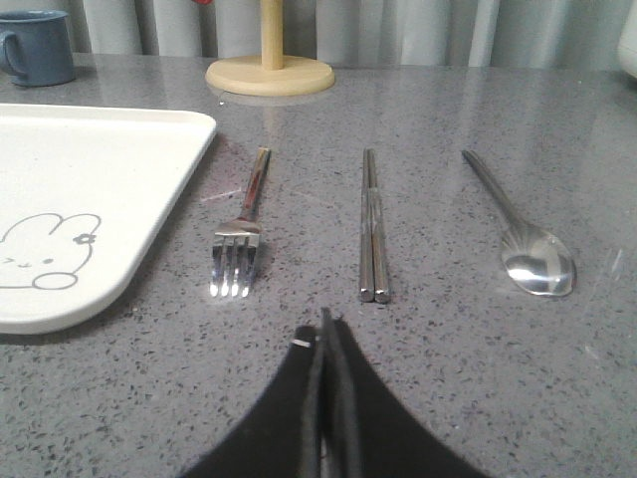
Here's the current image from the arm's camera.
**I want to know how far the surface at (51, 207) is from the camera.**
30.0 cm

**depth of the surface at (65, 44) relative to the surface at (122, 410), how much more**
36.0 cm

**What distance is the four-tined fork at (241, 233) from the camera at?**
25.2 cm

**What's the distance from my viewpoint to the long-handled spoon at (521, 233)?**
29.1 cm

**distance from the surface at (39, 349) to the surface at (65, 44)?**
44.7 cm

